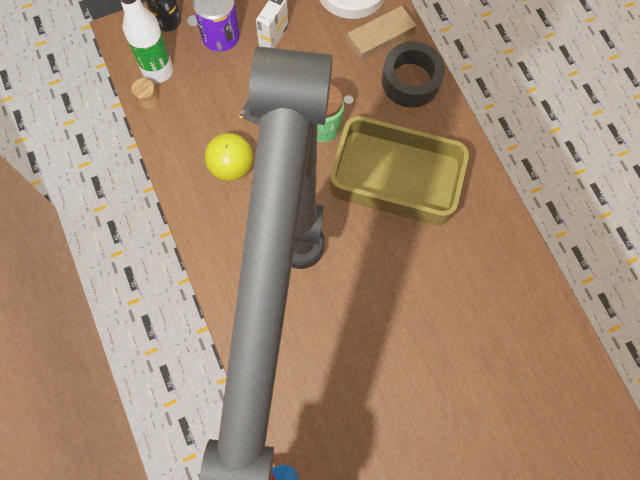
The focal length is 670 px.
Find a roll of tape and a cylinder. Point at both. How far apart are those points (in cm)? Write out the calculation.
Roll of tape: pixel (415, 57), depth ≈ 126.2 cm
Cylinder: pixel (145, 93), depth ≈ 120.8 cm
Offset in the image plane ≈ 50.4 cm
Depth offset = 126.2 - 120.8 = 5.4 cm
Total distance = √(offset in the image plane² + depth offset²) = √(50.4² + 5.4²) = 50.7 cm
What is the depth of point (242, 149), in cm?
114.8
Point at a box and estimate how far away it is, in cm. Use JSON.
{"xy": [272, 23], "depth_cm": 121.5}
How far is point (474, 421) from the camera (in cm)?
108.8
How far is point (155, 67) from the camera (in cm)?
121.4
